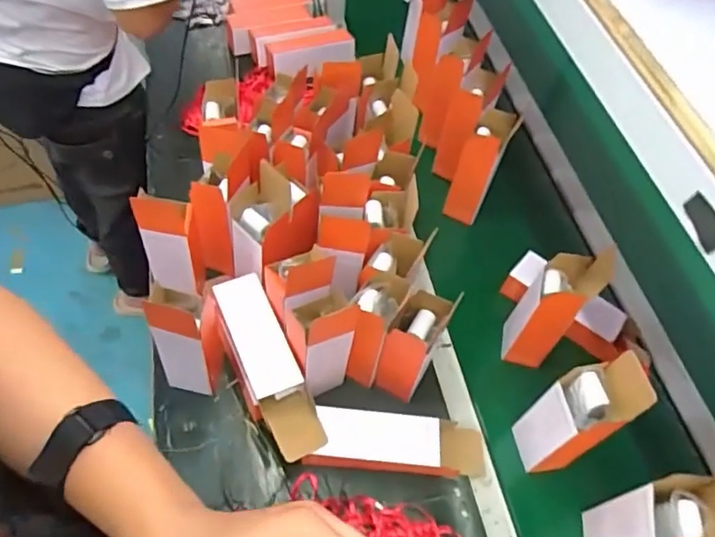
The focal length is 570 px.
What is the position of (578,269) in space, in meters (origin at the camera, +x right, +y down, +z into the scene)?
(0.292, 0.002, 0.763)

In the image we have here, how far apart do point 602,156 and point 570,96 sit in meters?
0.196

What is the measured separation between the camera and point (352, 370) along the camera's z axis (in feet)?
2.668

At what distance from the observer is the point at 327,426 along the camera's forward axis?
28.93 inches

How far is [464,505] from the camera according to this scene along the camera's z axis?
746mm

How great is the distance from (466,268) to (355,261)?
353mm

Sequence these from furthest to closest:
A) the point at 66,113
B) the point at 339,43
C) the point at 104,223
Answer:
the point at 104,223 > the point at 339,43 > the point at 66,113

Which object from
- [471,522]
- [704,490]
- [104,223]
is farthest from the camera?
[104,223]

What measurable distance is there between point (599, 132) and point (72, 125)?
135.1 centimetres

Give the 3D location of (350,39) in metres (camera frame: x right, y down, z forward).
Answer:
(-0.015, -0.459, 1.141)

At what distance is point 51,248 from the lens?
1.696 m

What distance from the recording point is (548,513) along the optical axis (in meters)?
0.814

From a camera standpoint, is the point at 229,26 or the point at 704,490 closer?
the point at 704,490

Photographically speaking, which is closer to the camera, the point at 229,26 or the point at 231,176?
the point at 231,176

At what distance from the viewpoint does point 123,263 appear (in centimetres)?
143.3

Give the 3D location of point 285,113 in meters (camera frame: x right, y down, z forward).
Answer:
(-0.100, -0.213, 0.781)

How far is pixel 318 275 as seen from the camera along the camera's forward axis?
2.272 ft

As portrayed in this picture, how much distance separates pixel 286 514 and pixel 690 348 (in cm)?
139.0

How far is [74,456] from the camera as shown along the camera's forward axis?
1.146ft

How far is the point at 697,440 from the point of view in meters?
0.806

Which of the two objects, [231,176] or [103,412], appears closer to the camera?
[103,412]

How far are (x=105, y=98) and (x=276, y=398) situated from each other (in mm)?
670

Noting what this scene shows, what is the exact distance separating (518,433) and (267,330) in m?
0.368
